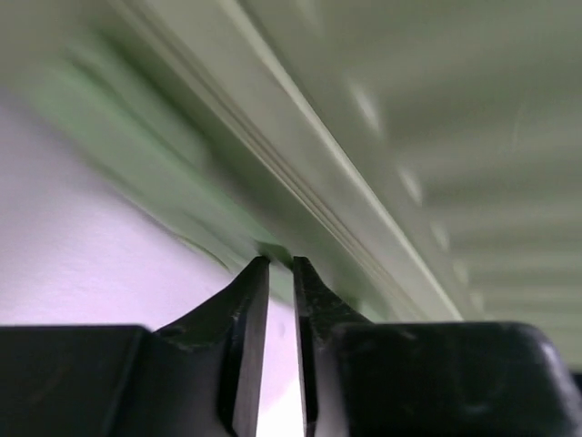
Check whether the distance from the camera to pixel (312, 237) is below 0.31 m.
yes

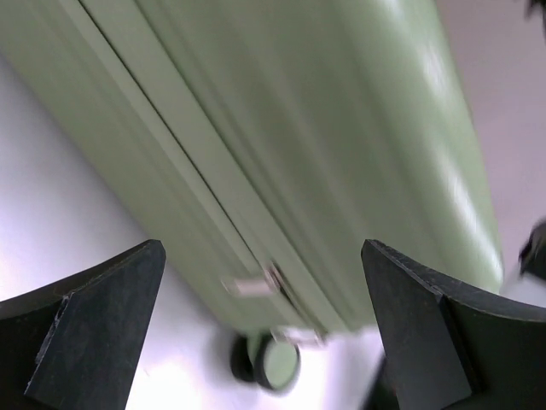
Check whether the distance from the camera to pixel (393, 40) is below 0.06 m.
no

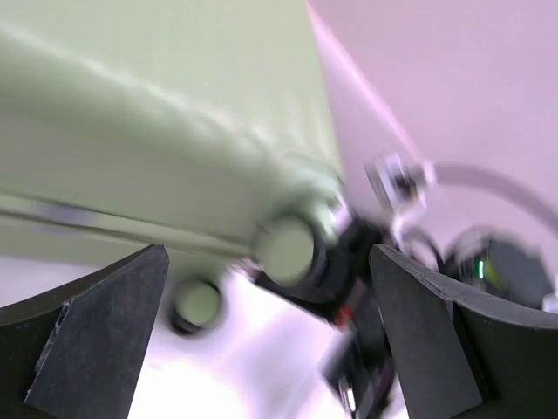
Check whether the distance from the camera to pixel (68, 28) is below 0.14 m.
no

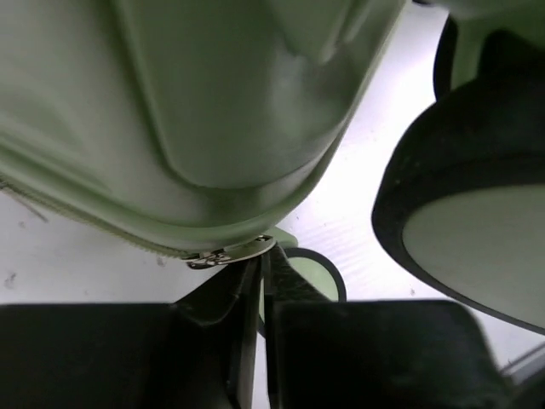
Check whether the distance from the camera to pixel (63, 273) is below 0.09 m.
no

